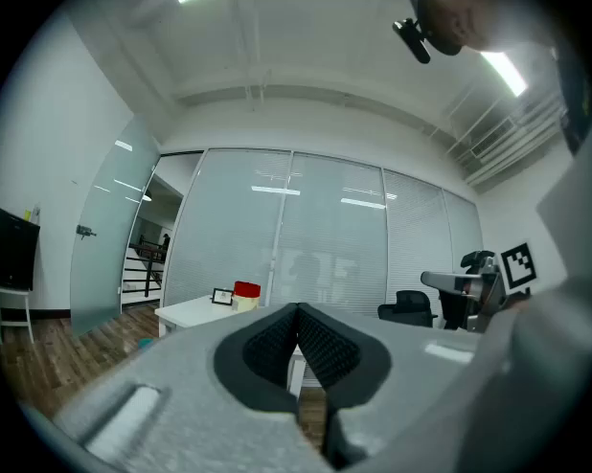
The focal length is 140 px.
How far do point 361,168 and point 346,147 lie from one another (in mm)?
334

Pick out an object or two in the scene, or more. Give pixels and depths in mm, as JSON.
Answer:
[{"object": "distant table", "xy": [193, 309], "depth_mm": 708}]

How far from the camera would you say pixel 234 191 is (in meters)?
1.383

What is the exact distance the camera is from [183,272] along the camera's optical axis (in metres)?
1.192

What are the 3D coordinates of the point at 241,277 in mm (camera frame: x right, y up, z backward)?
(-481, -362, -1218)

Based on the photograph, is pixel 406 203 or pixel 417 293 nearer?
pixel 417 293

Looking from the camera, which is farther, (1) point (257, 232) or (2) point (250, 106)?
(2) point (250, 106)

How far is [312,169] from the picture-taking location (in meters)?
1.464

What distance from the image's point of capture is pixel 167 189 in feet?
4.977

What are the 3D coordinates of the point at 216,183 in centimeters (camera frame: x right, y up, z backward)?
(-85.2, 57.2, -139.7)

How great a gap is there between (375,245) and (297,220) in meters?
0.809

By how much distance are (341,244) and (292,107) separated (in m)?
2.035

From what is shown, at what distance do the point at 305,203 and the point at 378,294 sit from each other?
1.136 metres

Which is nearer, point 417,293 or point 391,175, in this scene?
point 417,293

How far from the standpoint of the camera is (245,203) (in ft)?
4.466

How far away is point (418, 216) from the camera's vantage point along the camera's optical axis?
137.9 centimetres

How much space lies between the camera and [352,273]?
4.098 feet

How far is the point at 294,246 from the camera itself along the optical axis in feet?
4.225
